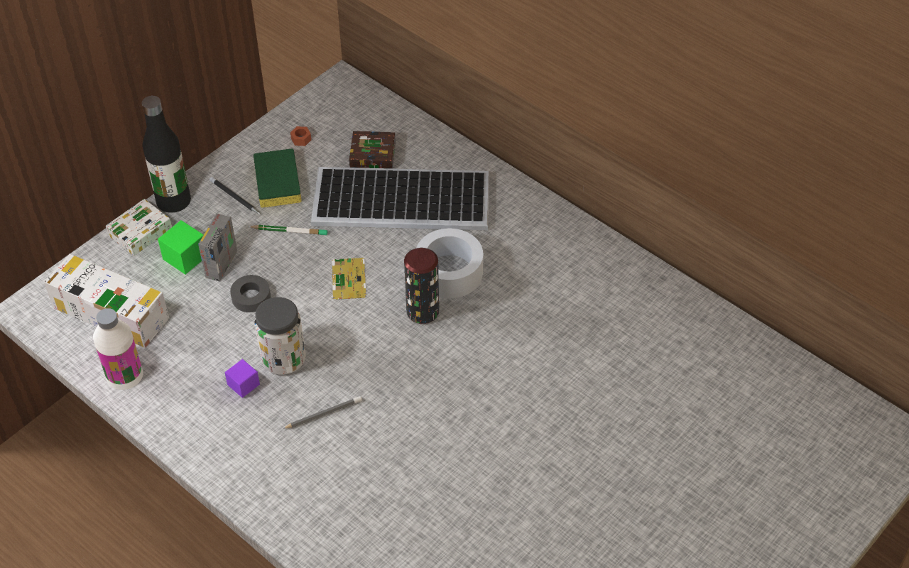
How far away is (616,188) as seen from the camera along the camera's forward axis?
2.364 m

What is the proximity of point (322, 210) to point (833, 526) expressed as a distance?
980mm

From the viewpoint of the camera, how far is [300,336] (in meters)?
2.183

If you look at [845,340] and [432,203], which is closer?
[845,340]

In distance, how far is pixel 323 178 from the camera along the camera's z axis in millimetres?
2474

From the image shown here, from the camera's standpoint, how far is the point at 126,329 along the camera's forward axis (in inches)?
84.32

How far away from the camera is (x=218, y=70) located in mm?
2855

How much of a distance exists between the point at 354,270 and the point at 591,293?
0.393 metres

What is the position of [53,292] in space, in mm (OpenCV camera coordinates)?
(-640, 13, 2272)

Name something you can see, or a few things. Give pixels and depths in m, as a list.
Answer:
- sponge (277, 177): 2.463 m
- box (104, 290): 2.251 m

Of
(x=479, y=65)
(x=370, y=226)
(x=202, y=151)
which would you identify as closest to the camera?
(x=370, y=226)

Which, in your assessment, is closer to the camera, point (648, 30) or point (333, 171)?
point (333, 171)

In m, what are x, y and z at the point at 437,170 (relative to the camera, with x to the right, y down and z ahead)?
(-0.030, -0.199, 2.491)

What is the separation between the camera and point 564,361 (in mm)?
2242

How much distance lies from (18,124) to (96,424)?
29.32 inches

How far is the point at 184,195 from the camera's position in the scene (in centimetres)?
243.4

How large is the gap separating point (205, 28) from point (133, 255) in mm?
587

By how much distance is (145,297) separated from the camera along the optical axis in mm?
2241
